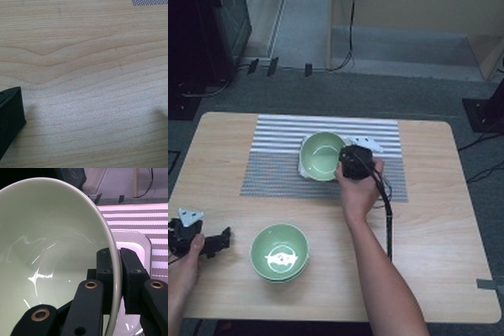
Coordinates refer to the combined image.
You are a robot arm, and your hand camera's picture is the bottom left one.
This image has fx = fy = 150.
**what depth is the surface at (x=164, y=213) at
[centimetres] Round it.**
Somewhere near 26 centimetres.

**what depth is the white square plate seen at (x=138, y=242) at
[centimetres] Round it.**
Somewhere near 22 centimetres.

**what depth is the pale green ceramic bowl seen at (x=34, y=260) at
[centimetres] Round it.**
Somewhere near 17 centimetres.

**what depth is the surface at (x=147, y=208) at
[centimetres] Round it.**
Somewhere near 28 centimetres.

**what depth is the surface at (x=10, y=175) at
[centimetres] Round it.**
Somewhere near 118 centimetres.

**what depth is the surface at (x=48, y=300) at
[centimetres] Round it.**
Somewhere near 16 centimetres.

